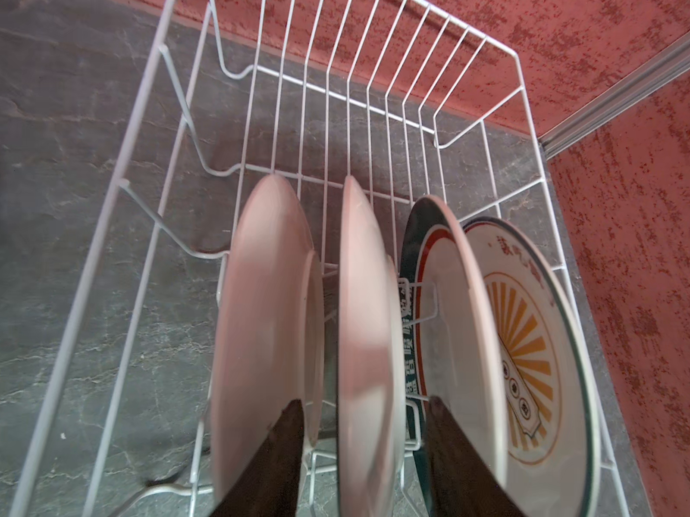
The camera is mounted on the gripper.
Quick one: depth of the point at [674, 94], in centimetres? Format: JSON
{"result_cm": 40}
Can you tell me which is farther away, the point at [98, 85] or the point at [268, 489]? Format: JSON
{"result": "point at [98, 85]"}
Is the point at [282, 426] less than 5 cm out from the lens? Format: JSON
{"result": false}
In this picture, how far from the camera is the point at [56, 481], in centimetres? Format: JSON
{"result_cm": 19}
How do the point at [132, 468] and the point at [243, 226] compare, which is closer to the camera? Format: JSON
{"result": "point at [243, 226]"}
